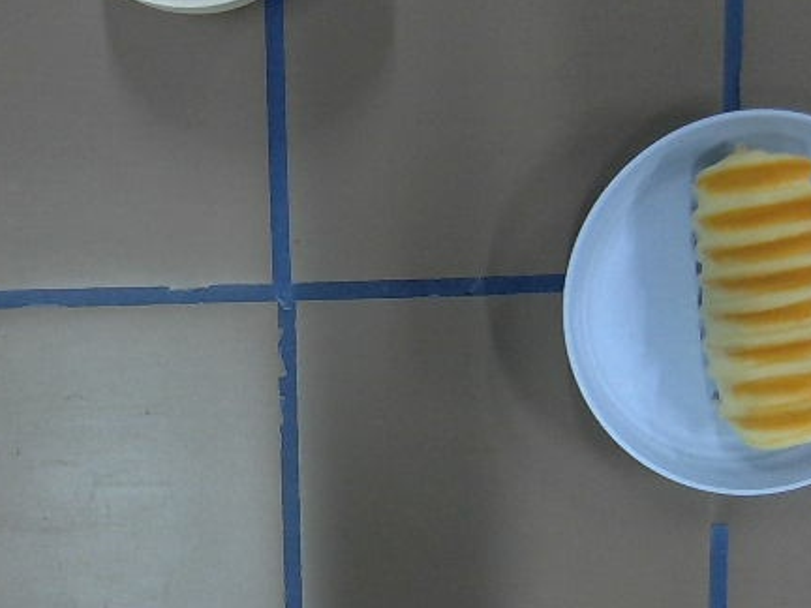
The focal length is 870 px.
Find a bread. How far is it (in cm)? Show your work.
Pixel: (768, 286)
Edges: (756, 151), (786, 448)
Apparent size = sqrt((786 - 756)**2 + (448 - 151)**2) = 299 px
True size ~ 15.3 cm
Distance = focal length * true size / apparent size = 870 * 15.3 / 299 = 44.5 cm
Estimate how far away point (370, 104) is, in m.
0.467
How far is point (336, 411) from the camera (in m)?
0.484
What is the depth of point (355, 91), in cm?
46.6
